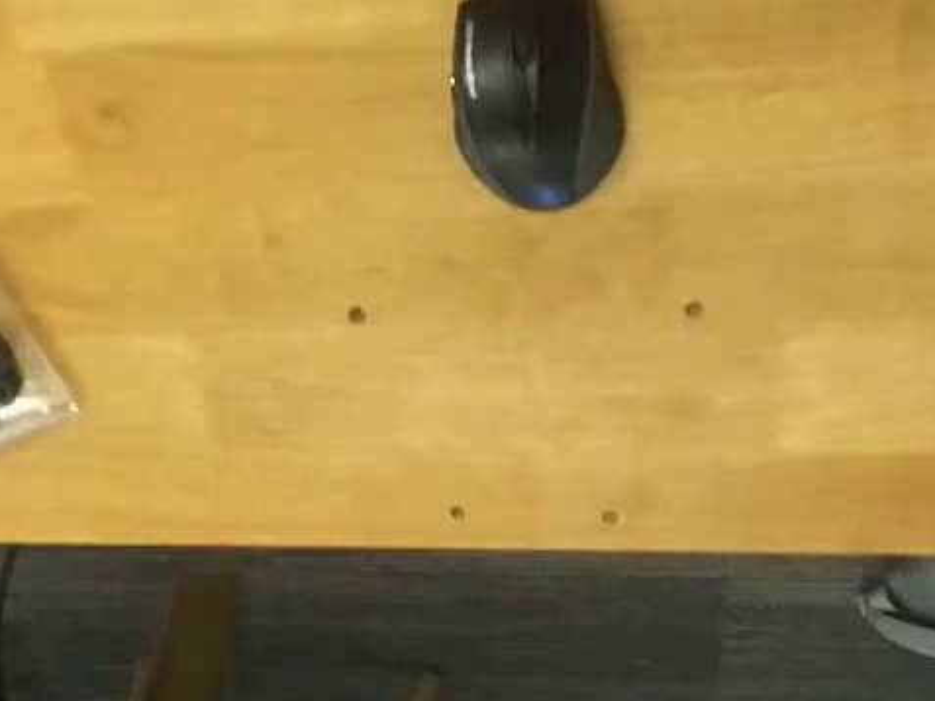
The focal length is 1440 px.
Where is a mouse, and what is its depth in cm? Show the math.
Pixel: (532, 77)
Edge pixels: (454, 100), (618, 92)
Apparent size = √((618 - 454)² + (100 - 92)²) = 164 px
Real size ≈ 6.8 cm
Depth = focal length · real size / apparent size = 1440 · 6.8 / 164 = 59.7 cm
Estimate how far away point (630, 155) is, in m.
0.628
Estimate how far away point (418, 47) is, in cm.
61.4
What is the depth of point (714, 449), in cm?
71.8
